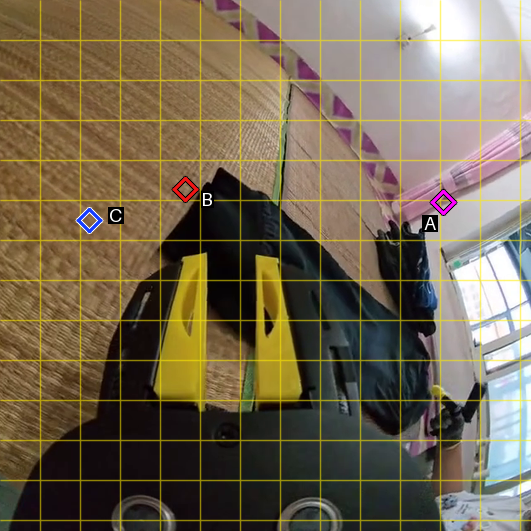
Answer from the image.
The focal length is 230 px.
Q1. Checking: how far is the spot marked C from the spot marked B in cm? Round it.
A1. 13

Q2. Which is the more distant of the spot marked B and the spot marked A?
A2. spot marked A

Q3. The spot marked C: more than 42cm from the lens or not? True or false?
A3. false

